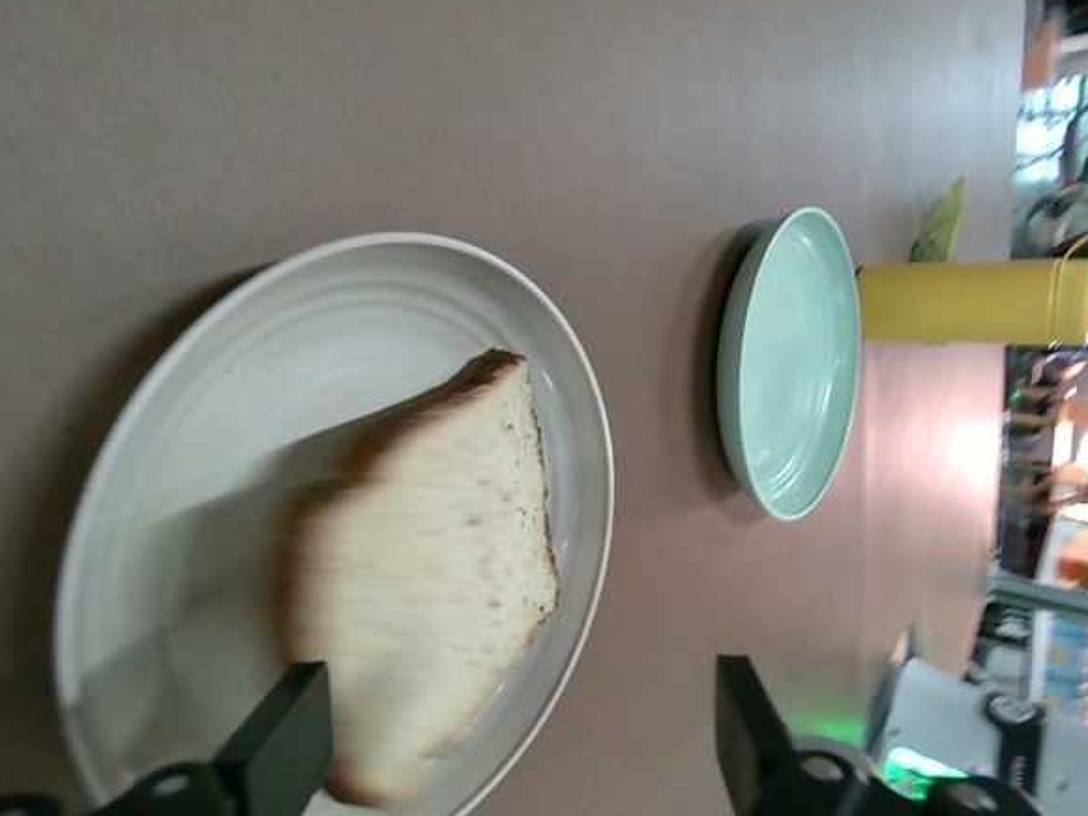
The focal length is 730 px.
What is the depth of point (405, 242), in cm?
22.2
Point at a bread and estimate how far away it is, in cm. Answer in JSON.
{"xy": [426, 582], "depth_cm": 18.6}
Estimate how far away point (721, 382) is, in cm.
41.8
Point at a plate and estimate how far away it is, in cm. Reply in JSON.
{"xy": [193, 433], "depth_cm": 19.1}
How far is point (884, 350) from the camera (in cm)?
69.7
